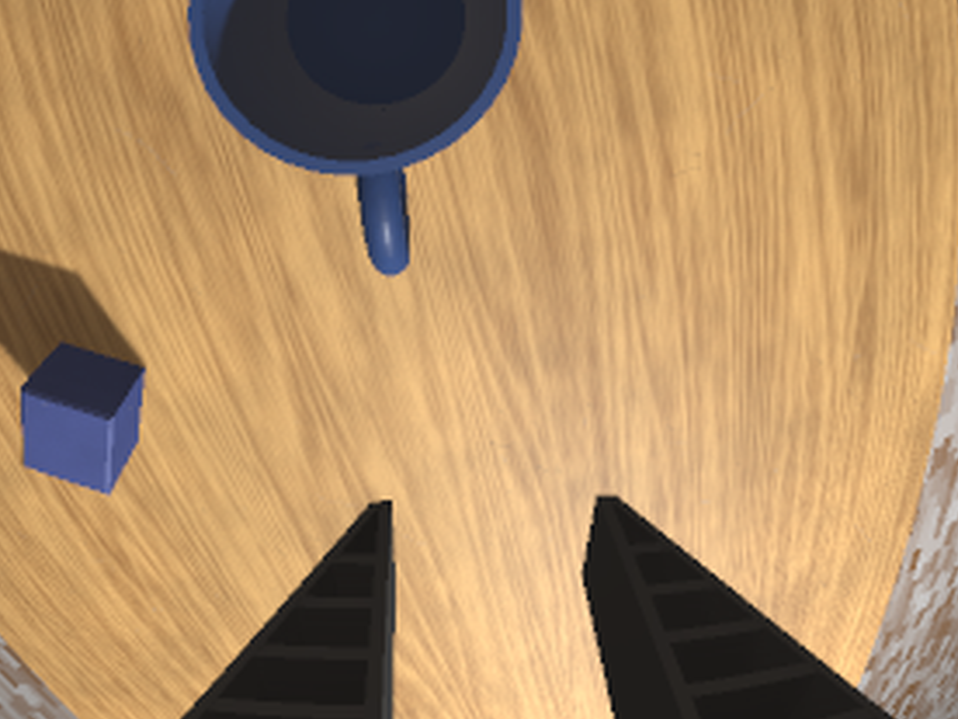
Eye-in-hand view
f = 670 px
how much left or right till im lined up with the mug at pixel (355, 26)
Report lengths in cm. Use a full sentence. Measured left/right from the fingertips, the mug at pixel (355, 26) sits 3.0 cm to the left.
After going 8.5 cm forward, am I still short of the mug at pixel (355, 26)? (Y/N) Y.
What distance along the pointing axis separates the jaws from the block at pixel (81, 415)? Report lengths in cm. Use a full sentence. The fingertips would come level with the block at pixel (81, 415) after a forward move of 12.3 cm.
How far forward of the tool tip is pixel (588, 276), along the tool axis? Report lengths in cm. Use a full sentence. Only counting the approach direction, pixel (588, 276) is forward of the fingertip plane by 16.6 cm.
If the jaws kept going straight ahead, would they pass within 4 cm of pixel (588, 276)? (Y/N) N.
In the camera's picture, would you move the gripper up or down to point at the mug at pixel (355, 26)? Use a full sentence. In the camera picture, the jaws need to travel toward the mug at pixel (355, 26) by going up.
